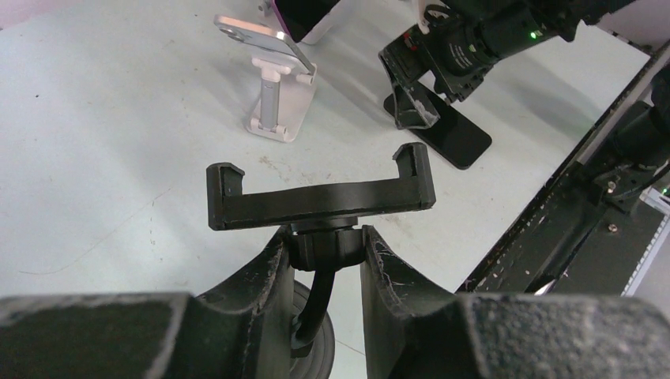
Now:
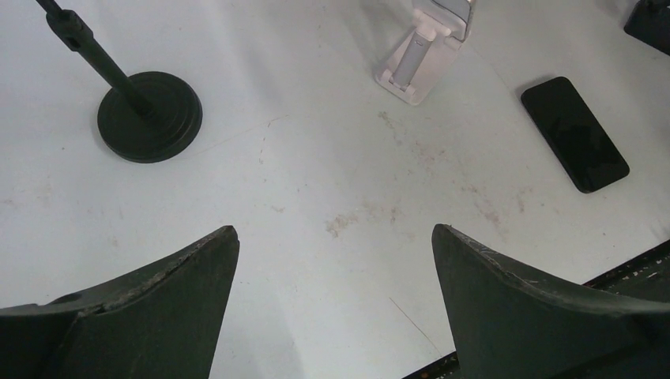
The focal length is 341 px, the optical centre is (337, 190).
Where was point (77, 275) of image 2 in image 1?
out of view
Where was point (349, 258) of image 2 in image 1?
hidden
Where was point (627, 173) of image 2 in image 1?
[491, 142]
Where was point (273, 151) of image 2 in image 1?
[163, 228]
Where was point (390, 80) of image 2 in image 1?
[259, 127]
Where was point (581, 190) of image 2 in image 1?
[461, 168]
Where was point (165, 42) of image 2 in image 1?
[21, 156]
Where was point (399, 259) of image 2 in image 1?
hidden
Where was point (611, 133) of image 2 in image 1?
[468, 113]
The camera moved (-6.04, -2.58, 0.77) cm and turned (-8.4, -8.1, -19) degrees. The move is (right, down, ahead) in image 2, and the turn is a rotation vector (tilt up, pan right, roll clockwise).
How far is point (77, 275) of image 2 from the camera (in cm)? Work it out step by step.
Match in image 1: out of view, so can't triangulate
Estimated depth ≈ 33.9 cm
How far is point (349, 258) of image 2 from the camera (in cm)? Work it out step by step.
Match in image 1: hidden, so can't triangulate
Estimated depth ≈ 36.0 cm
